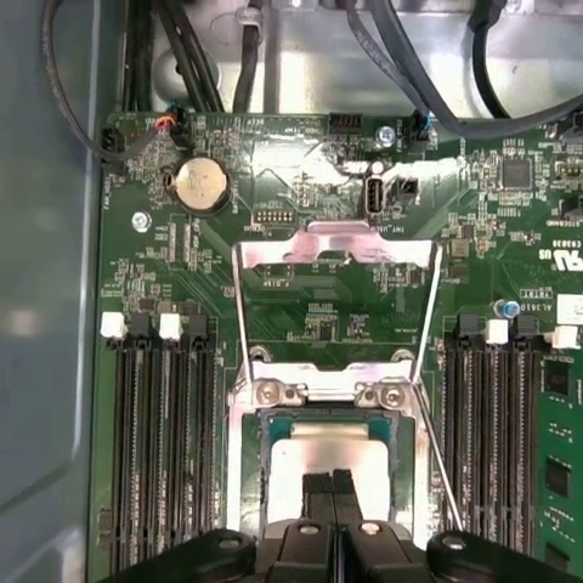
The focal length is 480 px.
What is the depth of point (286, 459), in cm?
17.4
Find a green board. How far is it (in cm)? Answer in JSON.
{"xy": [488, 199], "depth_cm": 18.8}
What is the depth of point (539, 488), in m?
0.17
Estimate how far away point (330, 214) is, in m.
0.19
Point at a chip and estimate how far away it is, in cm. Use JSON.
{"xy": [559, 474], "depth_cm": 16.4}
